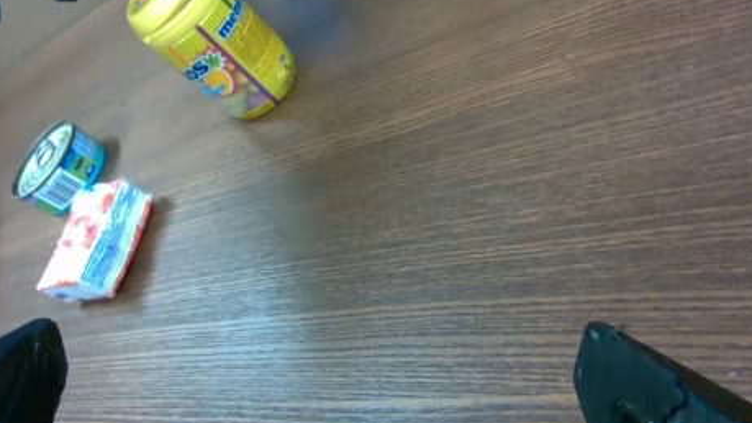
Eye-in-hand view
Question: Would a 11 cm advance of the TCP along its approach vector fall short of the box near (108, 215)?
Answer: Yes.

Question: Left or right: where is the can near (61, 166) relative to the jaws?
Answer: Left, I think.

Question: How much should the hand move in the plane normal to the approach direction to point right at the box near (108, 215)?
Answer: The in-plane displacement from the gripper axis to the box near (108, 215) amounts to 12.9 cm to the left and 9.6 cm down.

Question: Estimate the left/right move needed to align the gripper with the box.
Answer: About 12.9 cm to the left, I think.

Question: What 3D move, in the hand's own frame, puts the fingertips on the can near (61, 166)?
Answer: It's 19.8 cm to the left, 10.5 cm down and 28.6 cm forward.

